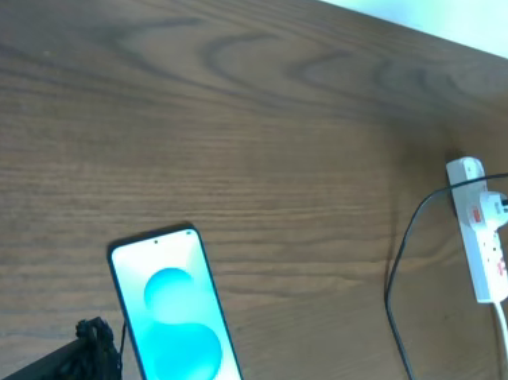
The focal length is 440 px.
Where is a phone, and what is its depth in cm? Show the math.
Position in the image: (158, 260)
Edge pixels: (133, 344), (222, 318)
Size in pixels = sqrt((222 - 133)^2 + (344 - 318)^2) = 93 px
Real size: about 7.2 cm
Distance = focal length * real size / size in pixels = 440 * 7.2 / 93 = 34.1 cm
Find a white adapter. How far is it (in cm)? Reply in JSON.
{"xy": [484, 214], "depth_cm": 57.3}
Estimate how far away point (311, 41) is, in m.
0.520
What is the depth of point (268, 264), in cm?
42.3
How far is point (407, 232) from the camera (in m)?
0.552
